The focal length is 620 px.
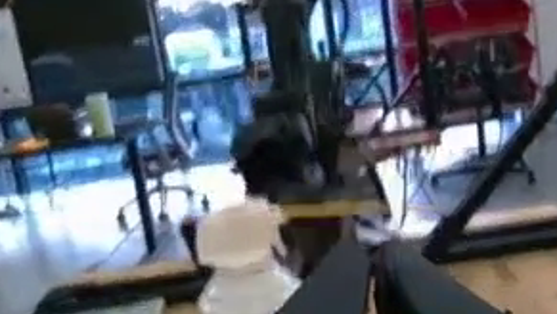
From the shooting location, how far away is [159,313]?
77.6cm

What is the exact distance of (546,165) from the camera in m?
3.634

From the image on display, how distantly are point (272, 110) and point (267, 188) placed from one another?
8.4cm

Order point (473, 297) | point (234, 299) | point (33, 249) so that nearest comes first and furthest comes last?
point (473, 297)
point (234, 299)
point (33, 249)

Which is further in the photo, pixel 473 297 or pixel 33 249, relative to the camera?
pixel 33 249

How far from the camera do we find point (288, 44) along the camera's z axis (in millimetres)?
717

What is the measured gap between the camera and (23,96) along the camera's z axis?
14.534 ft

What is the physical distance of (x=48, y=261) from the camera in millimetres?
3961

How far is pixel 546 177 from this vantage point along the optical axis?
3478 millimetres

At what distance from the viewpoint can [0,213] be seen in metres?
4.989

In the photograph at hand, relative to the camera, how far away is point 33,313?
81.3 centimetres

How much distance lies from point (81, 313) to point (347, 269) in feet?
2.615

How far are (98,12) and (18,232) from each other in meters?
1.739

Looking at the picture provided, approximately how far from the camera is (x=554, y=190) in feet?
10.675

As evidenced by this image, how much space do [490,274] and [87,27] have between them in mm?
4097

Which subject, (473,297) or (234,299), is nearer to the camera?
(473,297)

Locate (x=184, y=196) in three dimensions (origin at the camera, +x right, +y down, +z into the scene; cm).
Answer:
(-63.2, 27.0, 429.1)

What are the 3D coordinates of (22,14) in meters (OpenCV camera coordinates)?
(-1.754, -0.978, 4.386)

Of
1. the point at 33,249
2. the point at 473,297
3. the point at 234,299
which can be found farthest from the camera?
the point at 33,249

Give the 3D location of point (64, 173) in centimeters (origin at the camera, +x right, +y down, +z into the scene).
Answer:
(-166.0, 13.0, 494.2)

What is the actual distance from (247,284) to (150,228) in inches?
143.99

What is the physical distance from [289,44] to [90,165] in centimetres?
440.0
